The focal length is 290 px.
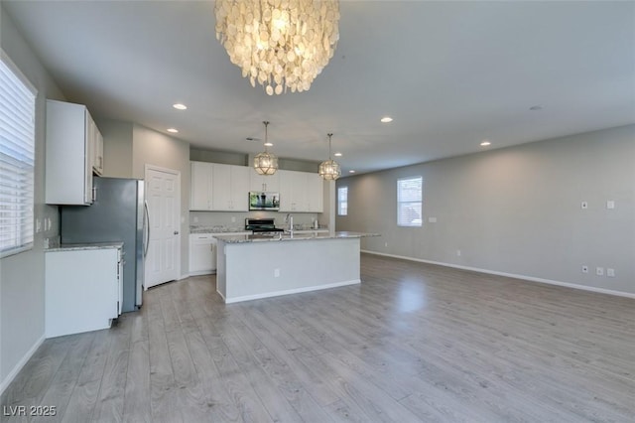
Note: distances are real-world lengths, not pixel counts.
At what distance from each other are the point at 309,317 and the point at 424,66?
3.05m

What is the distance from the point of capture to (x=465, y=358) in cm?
258

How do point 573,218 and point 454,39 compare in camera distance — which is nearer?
point 454,39

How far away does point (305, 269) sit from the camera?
4.77 m

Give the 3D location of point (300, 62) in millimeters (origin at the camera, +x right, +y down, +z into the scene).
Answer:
(-106, -909, 1760)

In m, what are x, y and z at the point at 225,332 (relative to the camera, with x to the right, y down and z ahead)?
(-0.99, 1.31, 3.13)

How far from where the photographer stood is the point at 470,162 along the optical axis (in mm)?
6742

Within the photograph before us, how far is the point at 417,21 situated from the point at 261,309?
11.6 ft

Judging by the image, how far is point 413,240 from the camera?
8.06m

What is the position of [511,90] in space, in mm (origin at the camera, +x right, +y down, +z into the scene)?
(2213, -1375, 3299)

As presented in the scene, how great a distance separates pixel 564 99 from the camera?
3547mm

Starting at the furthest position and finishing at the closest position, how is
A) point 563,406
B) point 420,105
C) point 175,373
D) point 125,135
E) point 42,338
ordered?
1. point 125,135
2. point 420,105
3. point 42,338
4. point 175,373
5. point 563,406

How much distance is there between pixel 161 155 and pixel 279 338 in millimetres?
3892

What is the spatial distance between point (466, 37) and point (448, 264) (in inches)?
233

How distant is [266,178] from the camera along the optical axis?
6.92m

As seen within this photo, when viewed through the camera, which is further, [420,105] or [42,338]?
[420,105]

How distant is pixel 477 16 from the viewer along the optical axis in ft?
6.81

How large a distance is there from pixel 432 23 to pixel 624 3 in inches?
48.3

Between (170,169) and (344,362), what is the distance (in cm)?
454

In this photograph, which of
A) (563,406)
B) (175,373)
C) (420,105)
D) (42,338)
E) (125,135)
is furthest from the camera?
(125,135)

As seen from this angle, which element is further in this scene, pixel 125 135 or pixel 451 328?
pixel 125 135

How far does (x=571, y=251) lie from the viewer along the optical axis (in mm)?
5160

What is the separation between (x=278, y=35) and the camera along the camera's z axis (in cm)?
163
